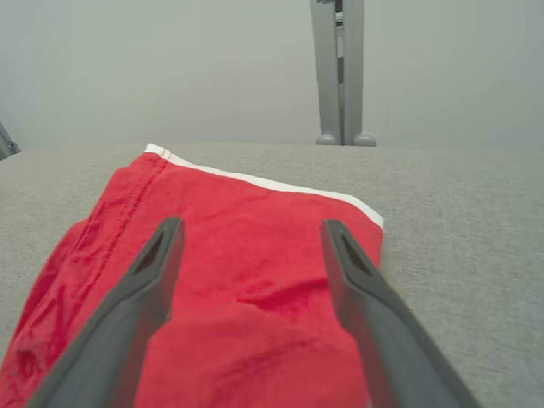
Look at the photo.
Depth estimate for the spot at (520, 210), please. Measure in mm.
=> 256 millimetres
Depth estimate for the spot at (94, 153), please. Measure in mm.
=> 458 millimetres
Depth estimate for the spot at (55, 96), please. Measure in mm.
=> 830 millimetres
